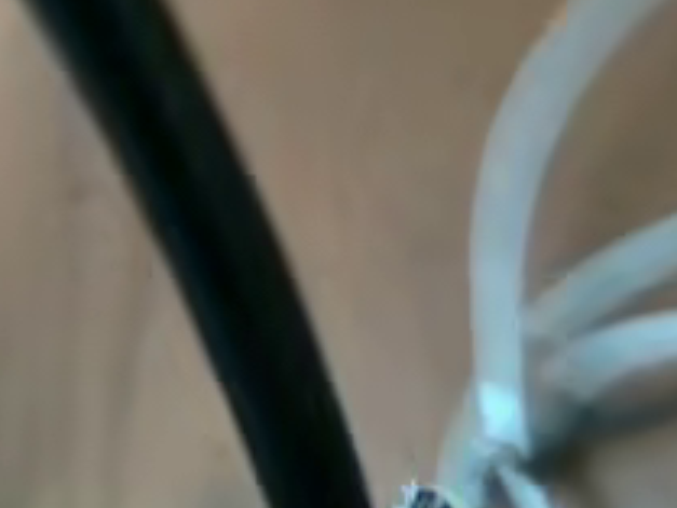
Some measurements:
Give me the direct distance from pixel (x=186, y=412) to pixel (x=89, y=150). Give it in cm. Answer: 10.1 cm
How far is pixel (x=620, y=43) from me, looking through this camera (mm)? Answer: 219 mm
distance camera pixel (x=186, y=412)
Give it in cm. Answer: 25.6 cm
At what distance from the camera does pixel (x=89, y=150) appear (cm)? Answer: 31.8 cm
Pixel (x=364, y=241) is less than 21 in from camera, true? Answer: yes
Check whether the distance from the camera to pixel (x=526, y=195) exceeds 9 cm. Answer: yes
